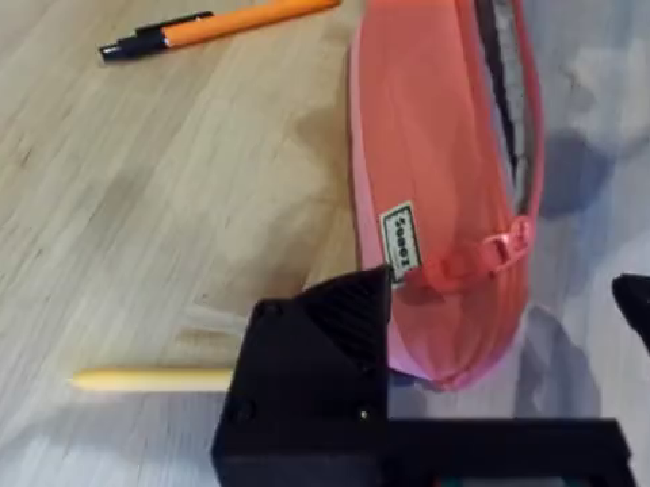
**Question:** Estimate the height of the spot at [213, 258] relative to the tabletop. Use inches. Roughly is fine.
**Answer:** 0 inches

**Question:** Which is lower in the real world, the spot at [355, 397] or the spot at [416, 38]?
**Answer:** the spot at [416, 38]

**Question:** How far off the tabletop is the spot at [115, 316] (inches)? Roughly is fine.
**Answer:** 0 inches

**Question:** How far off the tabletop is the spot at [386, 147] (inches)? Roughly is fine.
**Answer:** 2 inches

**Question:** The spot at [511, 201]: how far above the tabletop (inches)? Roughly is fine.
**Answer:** 4 inches

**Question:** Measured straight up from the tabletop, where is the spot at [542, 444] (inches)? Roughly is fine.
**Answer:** 7 inches

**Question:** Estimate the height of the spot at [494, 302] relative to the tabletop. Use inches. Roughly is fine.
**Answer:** 3 inches

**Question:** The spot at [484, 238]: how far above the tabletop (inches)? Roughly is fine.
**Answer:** 4 inches

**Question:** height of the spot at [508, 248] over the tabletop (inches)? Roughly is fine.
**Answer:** 4 inches

